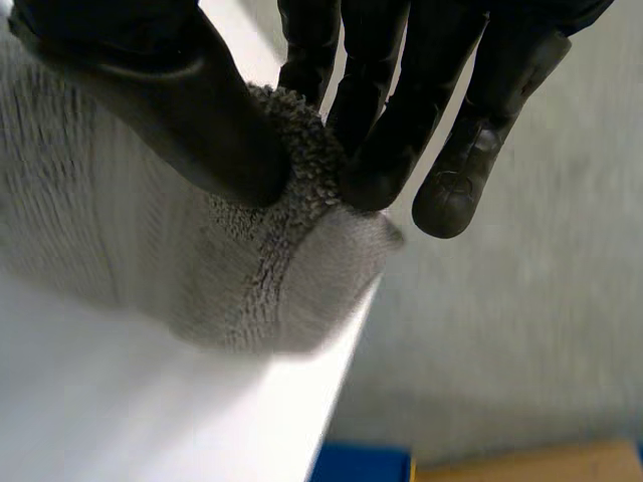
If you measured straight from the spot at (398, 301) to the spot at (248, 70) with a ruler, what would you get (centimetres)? Approximately 47.2 cm.
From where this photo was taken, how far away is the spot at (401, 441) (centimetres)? Approximately 89.7 cm.
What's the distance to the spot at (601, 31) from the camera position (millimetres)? Estimated at 484 mm.
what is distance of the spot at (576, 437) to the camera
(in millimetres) The spot at (576, 437) sits about 736 mm away.
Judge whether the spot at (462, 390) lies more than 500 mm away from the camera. Yes
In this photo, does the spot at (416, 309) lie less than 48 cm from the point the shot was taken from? No
